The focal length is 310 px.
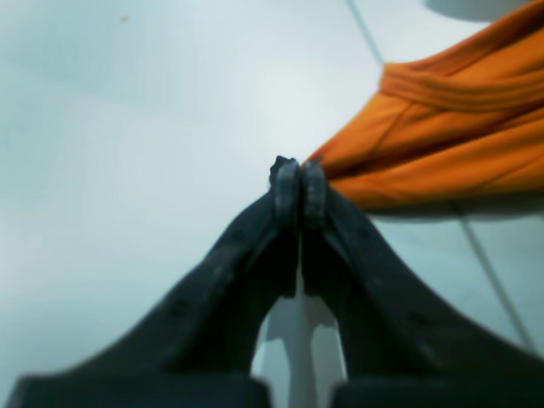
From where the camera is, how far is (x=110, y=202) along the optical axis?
0.524ft

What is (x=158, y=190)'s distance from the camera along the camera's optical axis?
0.502 ft

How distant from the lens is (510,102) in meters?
0.109

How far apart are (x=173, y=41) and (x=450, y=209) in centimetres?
15.9

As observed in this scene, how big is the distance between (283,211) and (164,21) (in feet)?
0.475

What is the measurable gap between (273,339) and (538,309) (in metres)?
0.098

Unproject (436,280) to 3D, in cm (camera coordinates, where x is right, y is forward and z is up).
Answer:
(6.2, 11.0, -2.9)

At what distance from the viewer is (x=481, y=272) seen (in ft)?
0.349

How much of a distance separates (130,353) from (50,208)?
149mm

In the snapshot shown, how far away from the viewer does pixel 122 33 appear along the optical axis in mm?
180

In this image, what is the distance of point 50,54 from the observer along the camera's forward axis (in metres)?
0.194

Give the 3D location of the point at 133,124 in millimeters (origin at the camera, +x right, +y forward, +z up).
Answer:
(-70, 165, 40)

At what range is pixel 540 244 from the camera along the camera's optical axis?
0.102m

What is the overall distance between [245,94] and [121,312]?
0.379 feet

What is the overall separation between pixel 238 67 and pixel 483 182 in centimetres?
11.9

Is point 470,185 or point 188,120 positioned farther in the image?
point 188,120

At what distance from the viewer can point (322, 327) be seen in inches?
4.67

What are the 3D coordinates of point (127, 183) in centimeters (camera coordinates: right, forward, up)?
(-7.0, 15.9, 1.0)

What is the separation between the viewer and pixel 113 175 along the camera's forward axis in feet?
0.533

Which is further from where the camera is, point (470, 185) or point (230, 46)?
point (230, 46)
